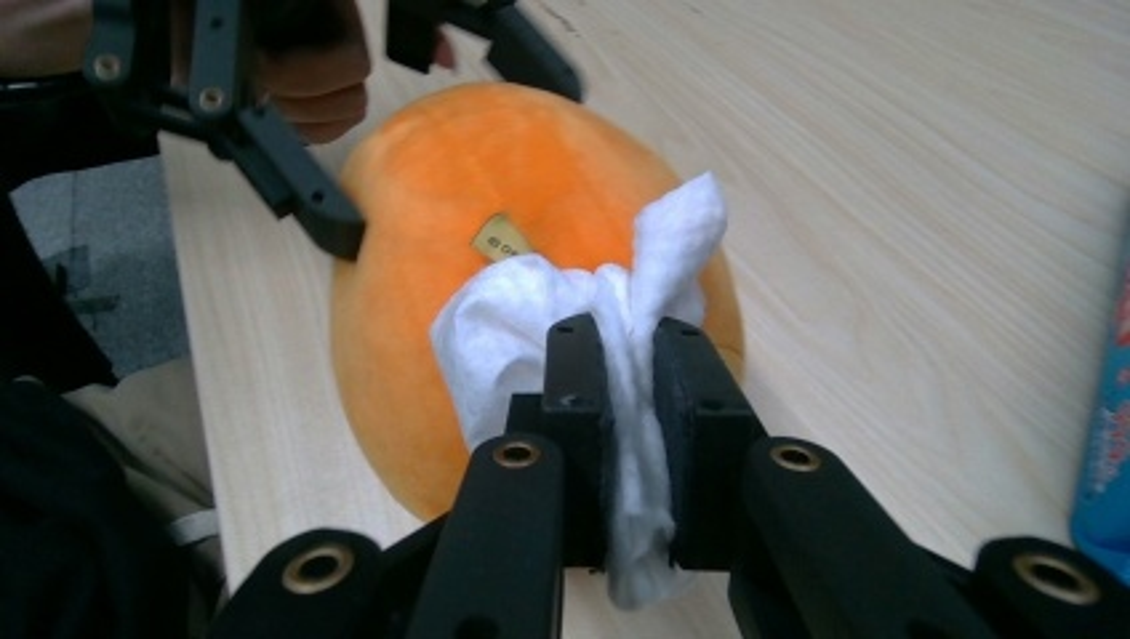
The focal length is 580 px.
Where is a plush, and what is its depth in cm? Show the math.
Pixel: (491, 147)
Opposite edges: (344, 405), (570, 102)
Size in the image = √((570 − 344)² + (405 − 102)²) = 378 px
Real size ≈ 9.7 cm
Depth = focal length × real size / size in the image = 580 × 9.7 / 378 = 14.9 cm
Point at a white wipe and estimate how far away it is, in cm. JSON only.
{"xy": [523, 294], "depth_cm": 9.3}
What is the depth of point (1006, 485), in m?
0.19
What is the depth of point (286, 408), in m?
0.23
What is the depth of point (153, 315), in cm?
115.7
